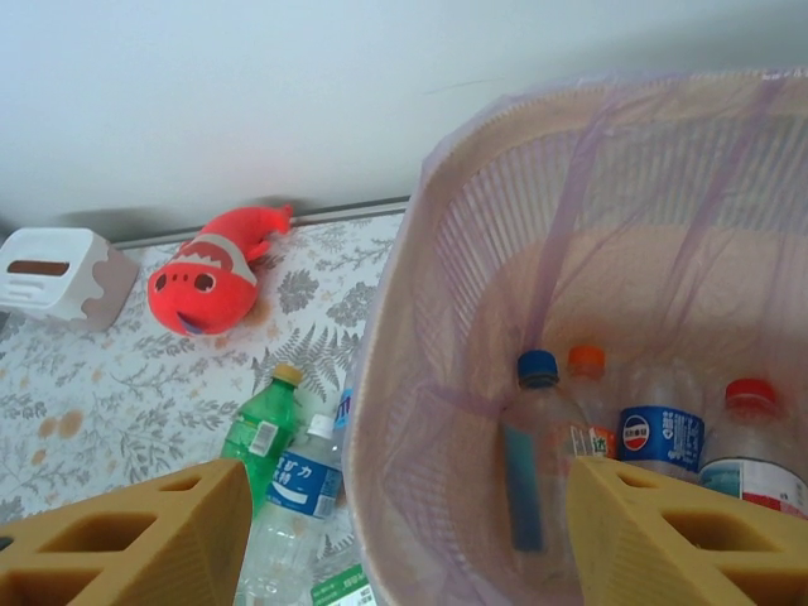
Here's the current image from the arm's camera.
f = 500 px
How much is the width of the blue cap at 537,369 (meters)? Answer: 0.030 meters
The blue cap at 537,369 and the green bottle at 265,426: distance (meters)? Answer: 0.271 meters
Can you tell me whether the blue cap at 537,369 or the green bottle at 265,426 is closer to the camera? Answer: The blue cap
